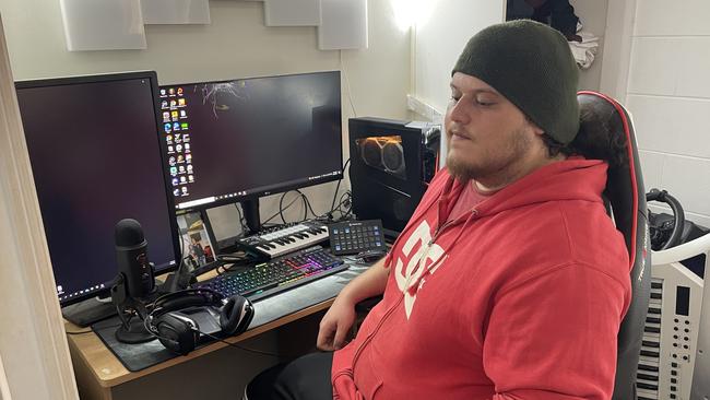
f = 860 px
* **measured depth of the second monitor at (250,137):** 2.50 m
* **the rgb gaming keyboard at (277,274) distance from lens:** 2.36 m
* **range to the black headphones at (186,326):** 2.00 m
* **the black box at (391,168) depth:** 2.68 m
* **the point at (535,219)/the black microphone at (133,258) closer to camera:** The point at (535,219)
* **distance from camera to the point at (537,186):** 1.80 m
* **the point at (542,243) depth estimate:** 1.72 m
